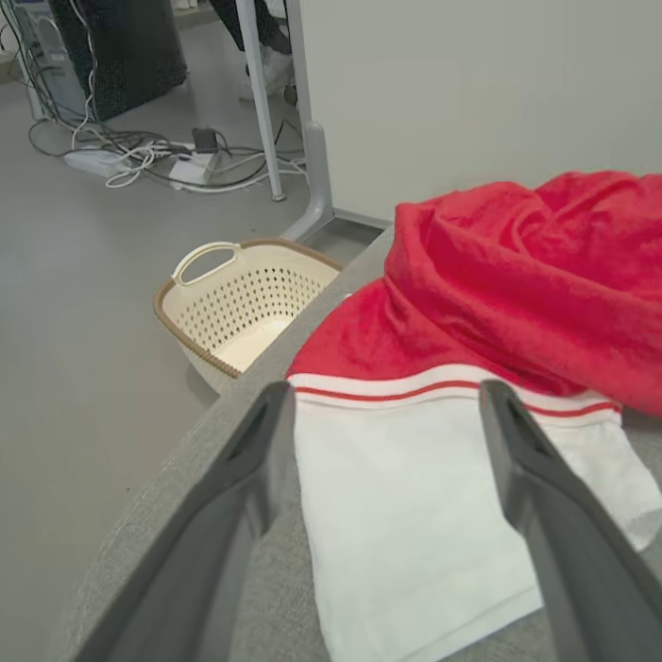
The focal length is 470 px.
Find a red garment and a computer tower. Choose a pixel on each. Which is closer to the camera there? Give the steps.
Red garment: at (652, 324), depth: about 17.4 cm
Computer tower: at (131, 25), depth: about 151.3 cm
Comparison: 17.4 < 151.3
Closer: red garment
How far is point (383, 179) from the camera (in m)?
0.845
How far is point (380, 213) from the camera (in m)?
0.899
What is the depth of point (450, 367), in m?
0.199
